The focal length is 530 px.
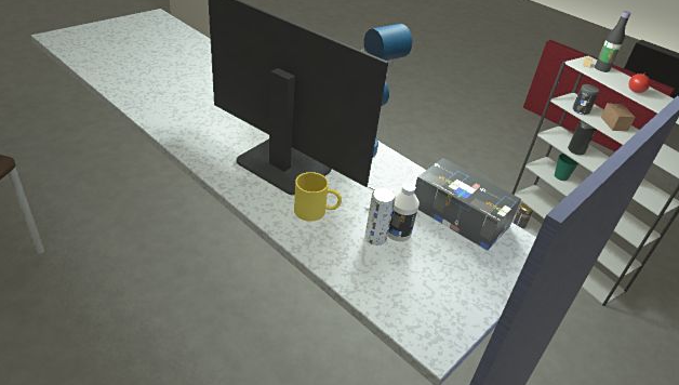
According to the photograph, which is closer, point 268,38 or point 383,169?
point 268,38

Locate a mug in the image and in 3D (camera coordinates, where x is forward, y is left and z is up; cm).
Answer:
(313,201), at (124.3, 6.2, -2.1)

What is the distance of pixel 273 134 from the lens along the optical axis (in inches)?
53.64

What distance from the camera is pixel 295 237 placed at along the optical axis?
4.052 feet

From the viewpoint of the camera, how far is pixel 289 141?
4.452ft

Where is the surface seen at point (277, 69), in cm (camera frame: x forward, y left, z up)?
(126.8, 14.8, 29.3)

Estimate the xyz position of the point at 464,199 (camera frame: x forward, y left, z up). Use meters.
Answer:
(1.254, -0.295, -0.016)

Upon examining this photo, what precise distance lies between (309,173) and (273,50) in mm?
304

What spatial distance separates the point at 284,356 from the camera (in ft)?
6.39

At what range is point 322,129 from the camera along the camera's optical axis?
1280 millimetres

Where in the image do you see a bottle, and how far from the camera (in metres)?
[403,213], 1.202 metres

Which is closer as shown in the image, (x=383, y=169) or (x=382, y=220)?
(x=382, y=220)

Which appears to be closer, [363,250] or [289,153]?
[363,250]

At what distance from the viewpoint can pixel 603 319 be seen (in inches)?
87.66

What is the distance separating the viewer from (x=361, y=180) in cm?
127.9

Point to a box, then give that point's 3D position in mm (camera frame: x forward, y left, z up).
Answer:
(465, 202), at (1245, -295, -24)

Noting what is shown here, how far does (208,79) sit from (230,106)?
0.37 m

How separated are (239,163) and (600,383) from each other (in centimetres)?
158.0

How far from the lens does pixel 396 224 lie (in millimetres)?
1228

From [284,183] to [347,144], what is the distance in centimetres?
21.7
